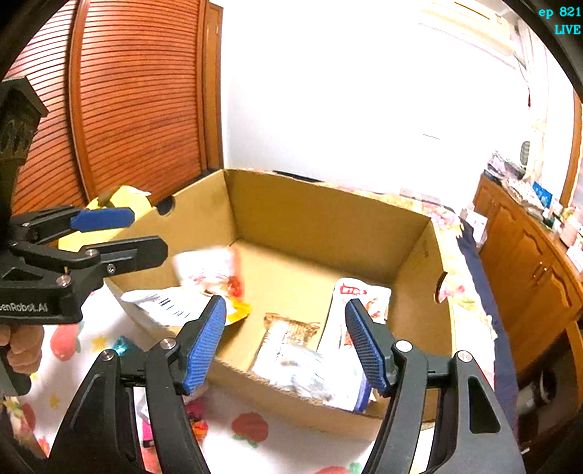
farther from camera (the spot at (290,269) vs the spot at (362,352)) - The spot at (290,269)
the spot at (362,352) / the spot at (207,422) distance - 0.6 feet
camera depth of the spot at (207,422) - 0.5 feet
